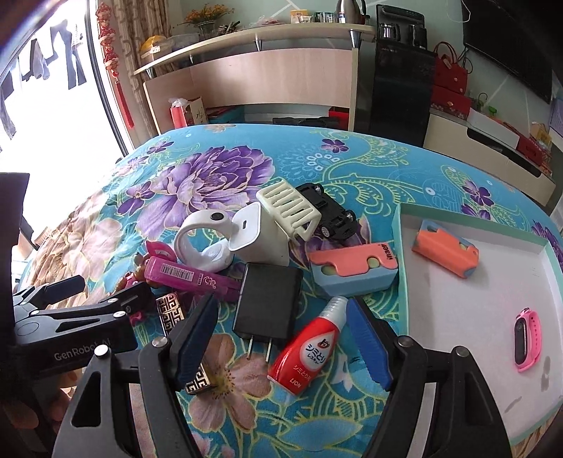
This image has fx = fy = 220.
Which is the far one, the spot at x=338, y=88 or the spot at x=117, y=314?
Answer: the spot at x=338, y=88
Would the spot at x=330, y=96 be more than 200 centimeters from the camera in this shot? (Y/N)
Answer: N
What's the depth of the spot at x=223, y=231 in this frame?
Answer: It's 15.1 centimeters away.
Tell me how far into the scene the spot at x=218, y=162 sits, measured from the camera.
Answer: Looks like 30.6 centimeters.
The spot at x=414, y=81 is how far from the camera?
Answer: Roughly 69.8 centimeters.
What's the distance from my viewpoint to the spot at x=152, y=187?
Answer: About 27.9 centimeters.
